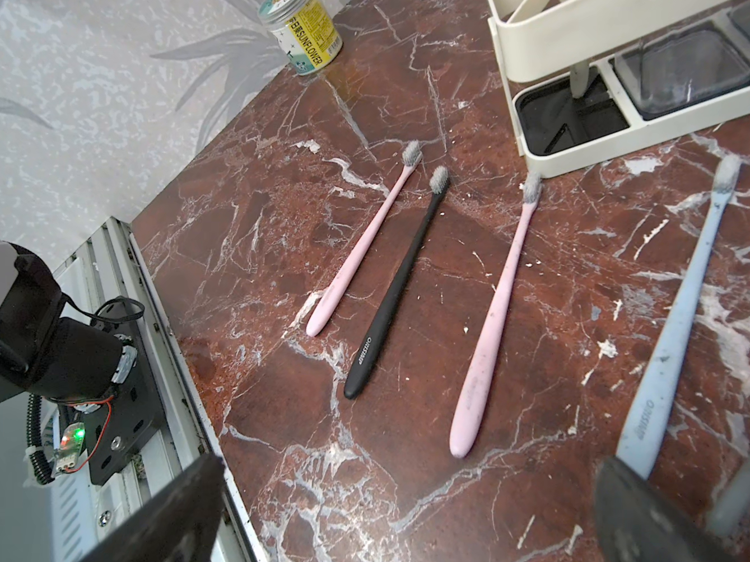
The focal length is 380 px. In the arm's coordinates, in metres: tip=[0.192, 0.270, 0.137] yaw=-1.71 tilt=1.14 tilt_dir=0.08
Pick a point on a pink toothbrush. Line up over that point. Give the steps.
Pink toothbrush: at (411, 153)
Spot straight below the gripper: (516, 512)
Gap right in the picture ≈ -0.048 m
Gap up in the picture ≈ 0.256 m
Picture right, in the arm's axes = (cos(yaw), sin(yaw)) = (cos(-1.71), sin(-1.71)) = (-0.139, -0.990)
Picture up, in the arm's axes = (-sin(yaw), cos(yaw)) = (0.990, -0.139)
Move = gap right · picture right + gap up · picture up = -0.048 · (-0.139, -0.990) + 0.256 · (0.990, -0.139) = (0.260, 0.012) m
New position = tip + move = (0.192, 0.270) + (0.260, 0.012) = (0.452, 0.282) m
Length of the move = √(0.260² + 0.012²) = 0.260 m
Lined up already (within 0.02 m)? 0.260 ≥ 0.02, so no
